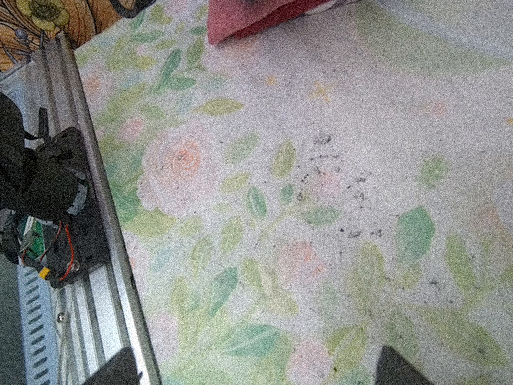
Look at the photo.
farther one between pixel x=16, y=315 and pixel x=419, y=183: pixel x=16, y=315
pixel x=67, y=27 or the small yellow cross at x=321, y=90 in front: small yellow cross at x=321, y=90
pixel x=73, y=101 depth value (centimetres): 39.7
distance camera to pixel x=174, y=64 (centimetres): 37.3
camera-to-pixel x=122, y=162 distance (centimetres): 33.0
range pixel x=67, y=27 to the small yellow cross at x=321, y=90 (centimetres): 46.0
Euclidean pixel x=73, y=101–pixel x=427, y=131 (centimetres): 47.1
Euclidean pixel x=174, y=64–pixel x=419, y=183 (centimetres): 33.7
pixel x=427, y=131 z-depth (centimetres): 25.7
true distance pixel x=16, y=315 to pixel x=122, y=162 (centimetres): 20.2
